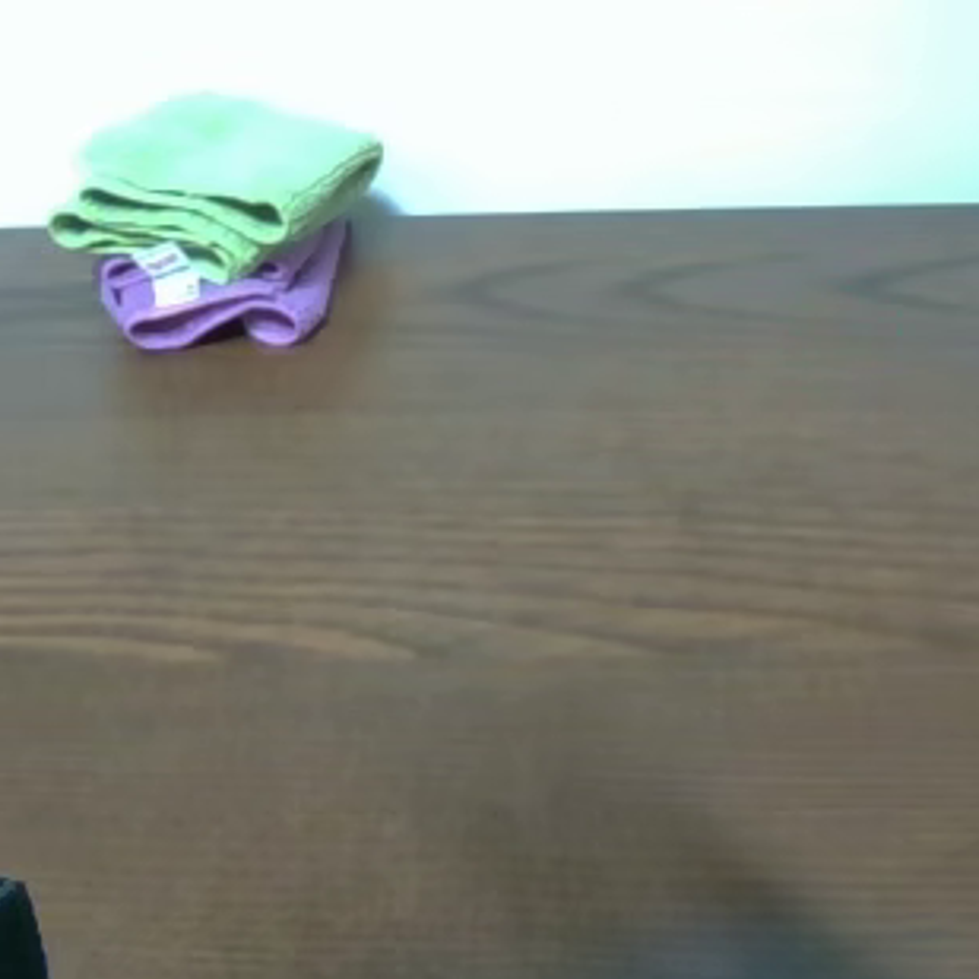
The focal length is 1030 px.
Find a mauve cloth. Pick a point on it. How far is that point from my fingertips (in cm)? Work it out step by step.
Where the fingertips would meet: at (496, 935), depth ≈ 9.5 cm
Mauve cloth: at (277, 299), depth ≈ 46.3 cm
Ahead = object depth - fingertip depth = 46.3 - 9.5 = 36.8 cm
Right of the fingertips ≈ -10.3 cm
Down from the fingertips ≈ -15.6 cm
Distance = √(ahead² + right² + down²) = √(36.8² + (-10.3)² + (-15.6)²) = 41.3 cm
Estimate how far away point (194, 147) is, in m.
0.481
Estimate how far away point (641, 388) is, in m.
0.442
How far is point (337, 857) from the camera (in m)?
0.272
